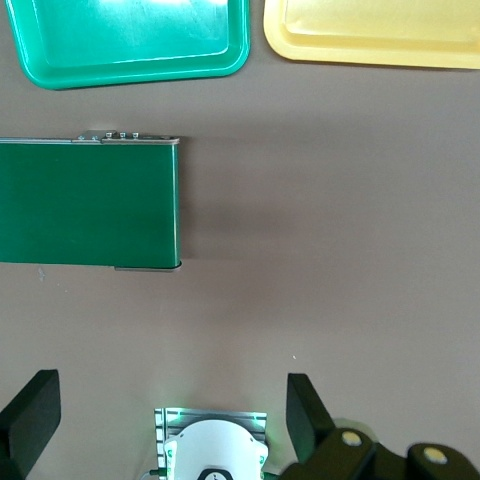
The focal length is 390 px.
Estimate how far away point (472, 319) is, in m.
0.561
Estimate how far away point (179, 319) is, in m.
0.594
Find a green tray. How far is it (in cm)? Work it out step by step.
Position in the image: (76, 42)
Edge pixels: (16, 44), (248, 44)
Size in pixels = 248 - 16 = 232 px
Real size ≈ 25.1 cm
Depth = focal length * real size / size in pixels = 390 * 25.1 / 232 = 42.2 cm
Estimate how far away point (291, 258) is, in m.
0.537
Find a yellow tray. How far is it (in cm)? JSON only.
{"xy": [447, 34], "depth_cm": 40.6}
